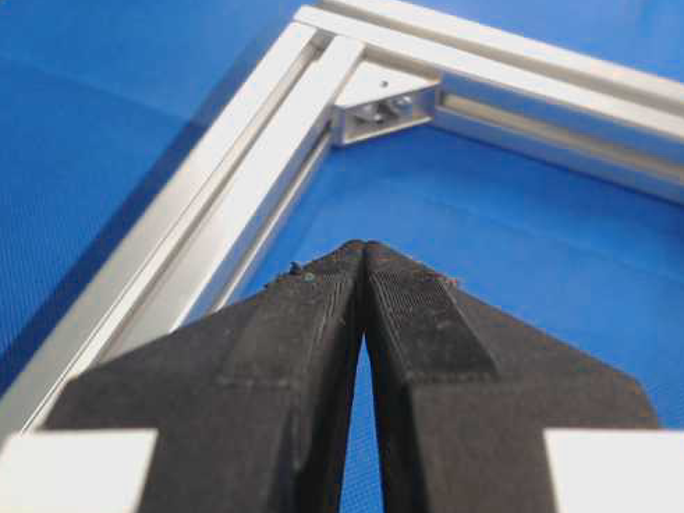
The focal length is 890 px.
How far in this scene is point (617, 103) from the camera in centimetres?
29.5

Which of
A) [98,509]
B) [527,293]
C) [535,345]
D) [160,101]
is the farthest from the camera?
[160,101]

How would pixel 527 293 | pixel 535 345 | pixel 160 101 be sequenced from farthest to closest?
pixel 160 101
pixel 527 293
pixel 535 345

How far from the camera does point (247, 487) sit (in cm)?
6.6

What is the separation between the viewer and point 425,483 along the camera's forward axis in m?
0.067

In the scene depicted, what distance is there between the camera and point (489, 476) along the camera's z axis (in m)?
0.067

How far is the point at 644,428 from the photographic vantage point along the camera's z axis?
72 millimetres

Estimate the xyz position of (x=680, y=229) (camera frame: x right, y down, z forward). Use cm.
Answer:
(11.4, -0.9, 29.6)

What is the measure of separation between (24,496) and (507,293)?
22.1 centimetres

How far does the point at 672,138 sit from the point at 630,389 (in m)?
0.235

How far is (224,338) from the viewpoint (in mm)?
95

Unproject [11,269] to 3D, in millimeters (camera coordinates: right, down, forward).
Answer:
(-99, 4, 265)

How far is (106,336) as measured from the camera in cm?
22.1

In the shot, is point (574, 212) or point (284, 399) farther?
point (574, 212)

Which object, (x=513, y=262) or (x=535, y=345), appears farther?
(x=513, y=262)

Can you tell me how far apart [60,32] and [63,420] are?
294mm

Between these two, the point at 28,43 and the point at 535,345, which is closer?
the point at 535,345

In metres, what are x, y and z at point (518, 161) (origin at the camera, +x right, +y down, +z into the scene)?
(0.062, -0.034, 0.311)

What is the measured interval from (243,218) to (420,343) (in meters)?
0.162

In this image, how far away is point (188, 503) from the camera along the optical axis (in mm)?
65

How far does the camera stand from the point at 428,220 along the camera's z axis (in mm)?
290

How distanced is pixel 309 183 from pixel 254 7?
10.1cm
